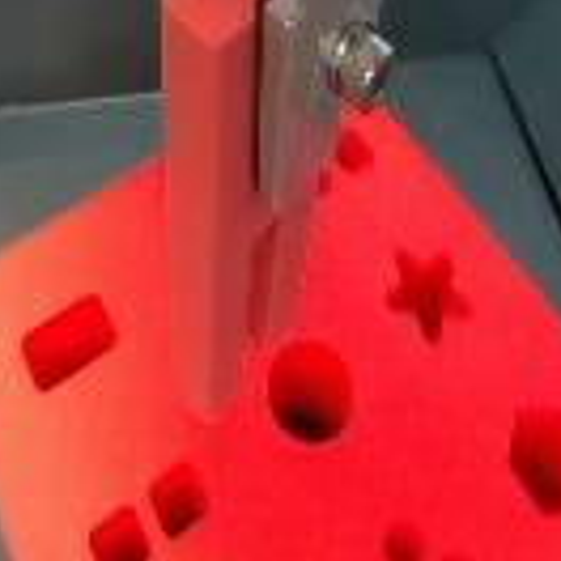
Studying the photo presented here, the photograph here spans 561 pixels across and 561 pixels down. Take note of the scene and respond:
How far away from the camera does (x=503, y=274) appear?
30.7 centimetres

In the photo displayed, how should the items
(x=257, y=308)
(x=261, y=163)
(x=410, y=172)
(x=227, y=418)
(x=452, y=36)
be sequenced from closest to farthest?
(x=261, y=163)
(x=257, y=308)
(x=227, y=418)
(x=410, y=172)
(x=452, y=36)

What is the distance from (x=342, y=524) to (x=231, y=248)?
13.0cm

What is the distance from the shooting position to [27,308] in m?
0.277

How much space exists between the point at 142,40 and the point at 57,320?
0.550ft

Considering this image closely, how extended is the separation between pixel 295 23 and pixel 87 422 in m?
0.182

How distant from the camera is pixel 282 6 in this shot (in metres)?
0.113

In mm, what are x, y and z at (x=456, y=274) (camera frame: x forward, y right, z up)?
(305, 79, 2)

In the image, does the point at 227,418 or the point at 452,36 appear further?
the point at 452,36

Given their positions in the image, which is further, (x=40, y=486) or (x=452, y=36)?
(x=452, y=36)

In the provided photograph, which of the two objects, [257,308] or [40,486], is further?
[40,486]

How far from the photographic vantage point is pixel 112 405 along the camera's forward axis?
26.1 cm

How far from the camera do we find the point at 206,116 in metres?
0.121

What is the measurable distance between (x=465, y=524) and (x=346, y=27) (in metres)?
0.183

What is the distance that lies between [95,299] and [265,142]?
0.176m

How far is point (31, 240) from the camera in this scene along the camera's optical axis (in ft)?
0.961

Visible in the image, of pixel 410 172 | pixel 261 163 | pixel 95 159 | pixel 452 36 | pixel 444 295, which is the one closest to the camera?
pixel 261 163

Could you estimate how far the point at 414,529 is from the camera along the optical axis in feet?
0.827

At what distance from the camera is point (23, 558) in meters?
0.232

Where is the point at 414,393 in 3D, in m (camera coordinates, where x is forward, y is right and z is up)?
(0.276, 0.054, -0.034)

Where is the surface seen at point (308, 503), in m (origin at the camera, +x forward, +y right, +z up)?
(0.251, 0.010, -0.063)

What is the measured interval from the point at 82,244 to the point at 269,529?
0.127 m

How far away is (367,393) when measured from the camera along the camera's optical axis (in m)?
0.274
